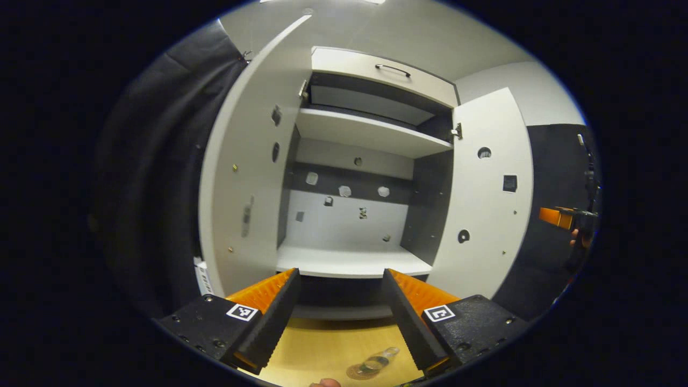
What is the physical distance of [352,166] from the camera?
2.153ft

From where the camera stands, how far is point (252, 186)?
0.20m

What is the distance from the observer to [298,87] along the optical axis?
0.938 ft

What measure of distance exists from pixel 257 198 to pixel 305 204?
0.42 metres

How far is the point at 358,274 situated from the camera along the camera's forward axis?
0.41 m

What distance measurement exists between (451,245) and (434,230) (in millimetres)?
112

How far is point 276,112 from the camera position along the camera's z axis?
21.8 cm

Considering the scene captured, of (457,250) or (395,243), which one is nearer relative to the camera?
(457,250)

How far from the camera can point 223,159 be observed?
11.9cm

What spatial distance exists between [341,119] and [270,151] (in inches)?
9.30

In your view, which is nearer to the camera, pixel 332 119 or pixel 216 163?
pixel 216 163

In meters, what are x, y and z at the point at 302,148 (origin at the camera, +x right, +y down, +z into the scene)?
(-0.160, -0.205, 0.620)

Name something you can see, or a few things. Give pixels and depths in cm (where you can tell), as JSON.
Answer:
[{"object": "small clear plastic bottle", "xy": [379, 362]}, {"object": "cabinet", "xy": [355, 161], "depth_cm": 65.6}, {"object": "coaster", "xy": [359, 372]}, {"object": "wooden counter", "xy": [322, 344]}]

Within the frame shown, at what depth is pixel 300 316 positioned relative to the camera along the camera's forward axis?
1.266ft

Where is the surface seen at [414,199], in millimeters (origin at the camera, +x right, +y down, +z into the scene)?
(283, 18, 656)

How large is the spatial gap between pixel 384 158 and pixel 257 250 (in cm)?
59.5

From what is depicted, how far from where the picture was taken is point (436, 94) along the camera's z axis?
397mm

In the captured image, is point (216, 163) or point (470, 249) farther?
point (470, 249)
